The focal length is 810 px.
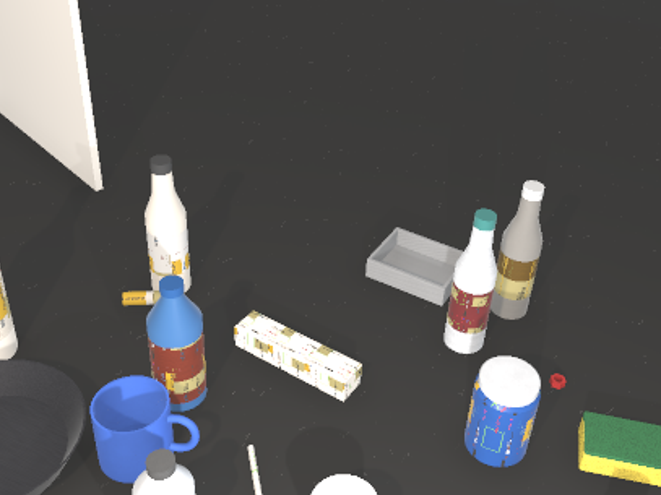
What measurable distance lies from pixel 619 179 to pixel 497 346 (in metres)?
0.601

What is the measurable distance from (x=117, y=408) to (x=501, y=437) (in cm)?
48.1

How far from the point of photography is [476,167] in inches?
64.69

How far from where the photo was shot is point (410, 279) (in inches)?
51.28

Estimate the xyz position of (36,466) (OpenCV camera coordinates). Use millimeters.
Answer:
(-357, 266, 1024)

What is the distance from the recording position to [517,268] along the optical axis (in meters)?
1.216

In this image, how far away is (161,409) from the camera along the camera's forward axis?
1.050m

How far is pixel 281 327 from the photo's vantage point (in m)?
1.188

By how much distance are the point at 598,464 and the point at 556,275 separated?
0.410 m

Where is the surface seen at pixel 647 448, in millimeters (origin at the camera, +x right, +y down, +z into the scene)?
(405, 257, 1033)

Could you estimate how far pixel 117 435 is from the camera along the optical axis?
962 mm

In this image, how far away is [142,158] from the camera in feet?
5.307

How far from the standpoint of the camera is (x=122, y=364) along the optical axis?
1171 mm

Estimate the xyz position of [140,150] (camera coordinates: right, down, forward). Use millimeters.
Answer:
(-378, -196, 1642)

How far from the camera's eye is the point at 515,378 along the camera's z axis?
3.277 ft
